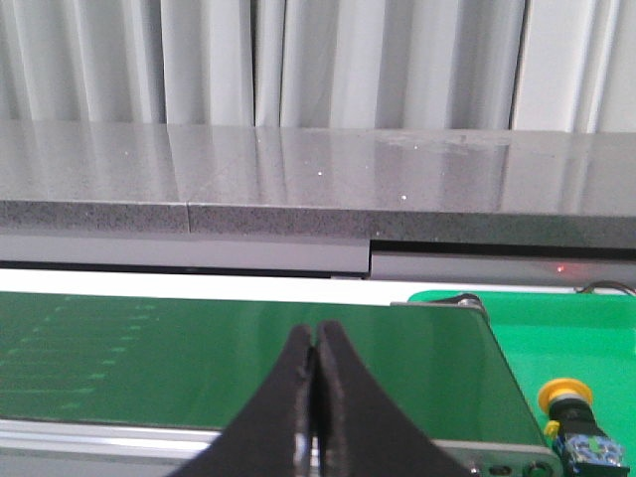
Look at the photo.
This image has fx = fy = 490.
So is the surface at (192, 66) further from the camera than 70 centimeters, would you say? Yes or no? yes
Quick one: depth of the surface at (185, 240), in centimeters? 61.1 centimeters
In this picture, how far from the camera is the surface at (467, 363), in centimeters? 33.9 centimeters
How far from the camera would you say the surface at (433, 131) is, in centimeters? 109.6 centimeters
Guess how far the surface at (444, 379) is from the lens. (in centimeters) 32.2 centimeters
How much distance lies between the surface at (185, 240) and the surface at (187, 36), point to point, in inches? 27.0 inches
